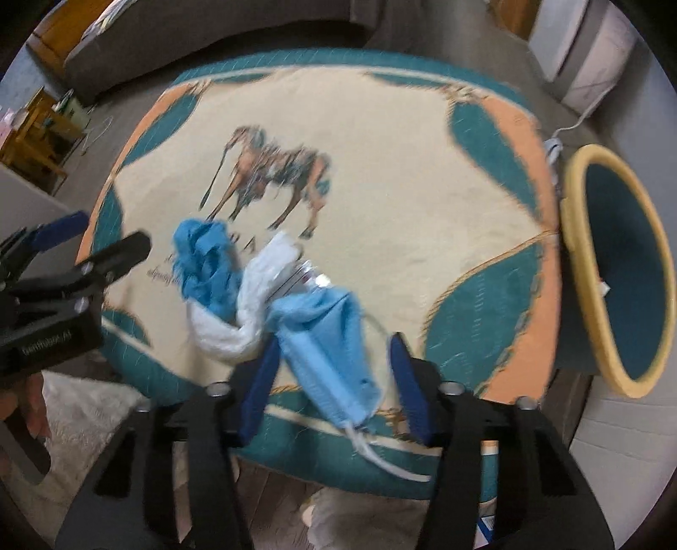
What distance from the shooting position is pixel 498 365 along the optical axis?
0.137m

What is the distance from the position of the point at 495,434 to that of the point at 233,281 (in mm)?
160

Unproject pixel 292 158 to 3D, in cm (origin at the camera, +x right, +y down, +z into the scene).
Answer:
(-3.6, -10.0, 20.2)

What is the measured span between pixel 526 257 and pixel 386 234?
0.351 feet

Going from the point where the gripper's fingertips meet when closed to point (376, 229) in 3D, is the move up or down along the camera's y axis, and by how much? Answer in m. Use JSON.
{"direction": "up", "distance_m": 0.069}

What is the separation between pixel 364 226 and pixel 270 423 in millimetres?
148

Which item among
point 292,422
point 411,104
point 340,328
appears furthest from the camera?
point 411,104

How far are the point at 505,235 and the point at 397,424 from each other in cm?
14.9

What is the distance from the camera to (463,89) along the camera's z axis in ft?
0.638

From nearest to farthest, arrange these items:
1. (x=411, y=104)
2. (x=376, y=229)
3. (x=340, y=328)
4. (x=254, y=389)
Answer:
(x=254, y=389) < (x=340, y=328) < (x=376, y=229) < (x=411, y=104)

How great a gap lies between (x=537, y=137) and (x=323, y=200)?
0.782 ft

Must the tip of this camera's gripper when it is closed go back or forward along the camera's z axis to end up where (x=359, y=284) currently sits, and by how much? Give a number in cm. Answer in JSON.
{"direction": "forward", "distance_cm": 3.9}

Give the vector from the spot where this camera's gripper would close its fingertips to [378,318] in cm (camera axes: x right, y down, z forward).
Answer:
(2.6, -1.1, 3.1)

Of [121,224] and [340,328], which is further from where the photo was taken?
[121,224]

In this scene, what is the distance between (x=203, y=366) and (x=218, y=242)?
89 millimetres

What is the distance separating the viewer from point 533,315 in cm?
14.2

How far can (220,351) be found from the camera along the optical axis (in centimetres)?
14.7

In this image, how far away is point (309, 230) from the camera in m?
0.184

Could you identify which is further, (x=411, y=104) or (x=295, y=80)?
(x=295, y=80)

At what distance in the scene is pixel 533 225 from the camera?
0.155 metres

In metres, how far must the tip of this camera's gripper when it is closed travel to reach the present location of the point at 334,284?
0.052

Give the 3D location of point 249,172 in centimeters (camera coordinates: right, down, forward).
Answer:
(-7.4, -9.1, 20.4)

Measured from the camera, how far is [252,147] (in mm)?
211

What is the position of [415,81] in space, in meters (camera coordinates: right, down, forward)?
(0.083, -0.203, 0.204)

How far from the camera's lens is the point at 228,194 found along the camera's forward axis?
0.200m

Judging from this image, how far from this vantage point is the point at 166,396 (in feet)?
0.514

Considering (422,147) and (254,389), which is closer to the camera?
(254,389)
